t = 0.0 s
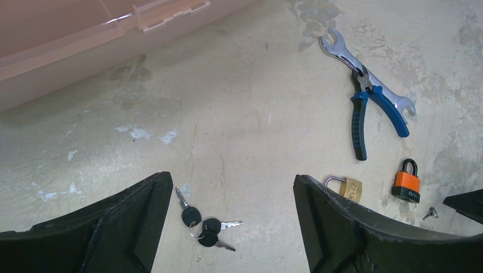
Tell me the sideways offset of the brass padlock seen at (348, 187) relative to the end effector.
right by 167 millimeters
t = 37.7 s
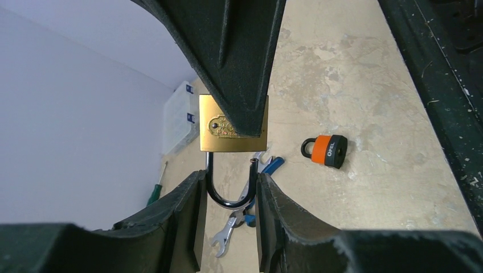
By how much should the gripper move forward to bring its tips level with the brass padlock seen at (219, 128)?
7 millimeters
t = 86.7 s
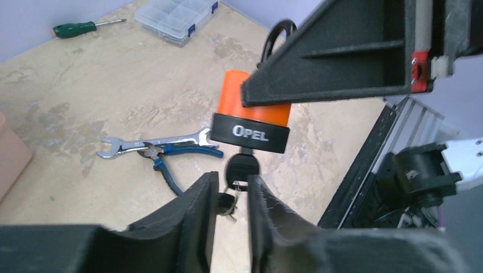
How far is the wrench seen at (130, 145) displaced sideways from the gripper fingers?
left by 204 millimeters
